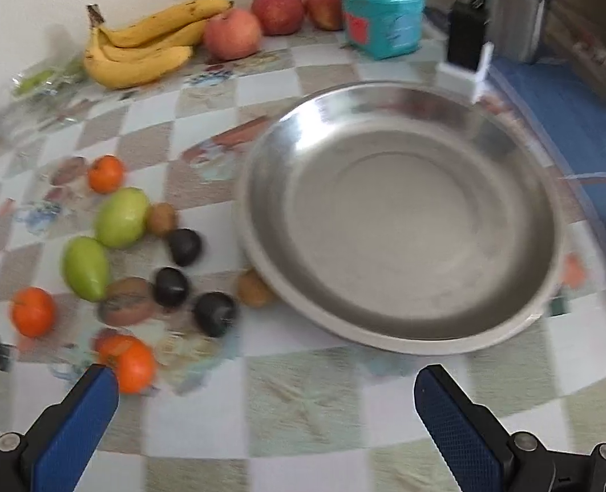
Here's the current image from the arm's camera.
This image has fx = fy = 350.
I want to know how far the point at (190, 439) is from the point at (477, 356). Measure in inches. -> ~7.0 in
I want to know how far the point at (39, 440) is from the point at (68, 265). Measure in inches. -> ~7.5 in
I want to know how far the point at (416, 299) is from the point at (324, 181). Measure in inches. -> ~4.4 in
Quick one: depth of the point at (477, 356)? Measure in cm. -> Somewhere near 18.5 cm.
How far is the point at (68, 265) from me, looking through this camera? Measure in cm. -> 20.9 cm.
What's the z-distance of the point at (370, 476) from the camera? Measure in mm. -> Its depth is about 155 mm.
